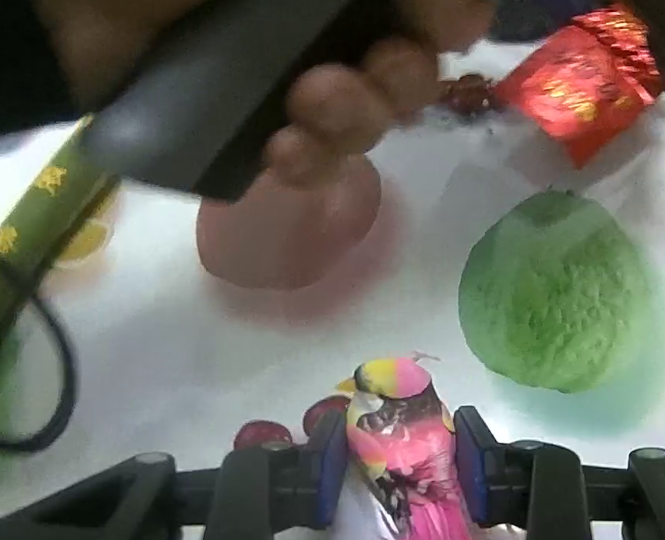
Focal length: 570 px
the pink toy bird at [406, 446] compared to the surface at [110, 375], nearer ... the pink toy bird at [406, 446]
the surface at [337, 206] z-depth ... 25cm
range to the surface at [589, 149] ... 22cm
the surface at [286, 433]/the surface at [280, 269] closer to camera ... the surface at [286, 433]
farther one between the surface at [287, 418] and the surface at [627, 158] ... the surface at [627, 158]
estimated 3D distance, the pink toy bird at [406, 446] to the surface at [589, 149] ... 15cm
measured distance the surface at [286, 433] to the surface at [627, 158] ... 19cm
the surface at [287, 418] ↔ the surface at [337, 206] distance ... 10cm
